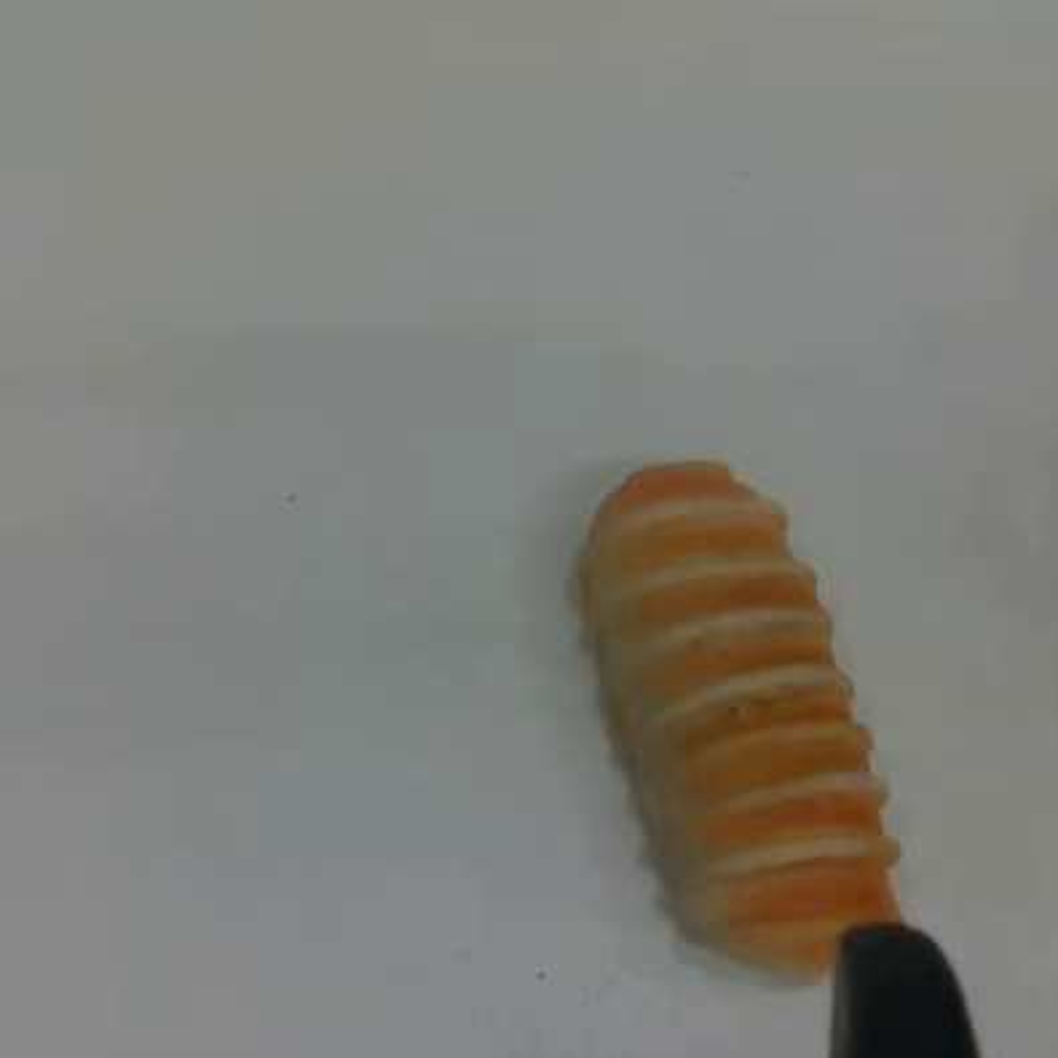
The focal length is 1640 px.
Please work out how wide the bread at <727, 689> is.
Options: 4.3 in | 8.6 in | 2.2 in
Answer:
2.2 in
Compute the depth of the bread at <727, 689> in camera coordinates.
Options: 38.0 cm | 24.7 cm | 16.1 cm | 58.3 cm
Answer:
38.0 cm
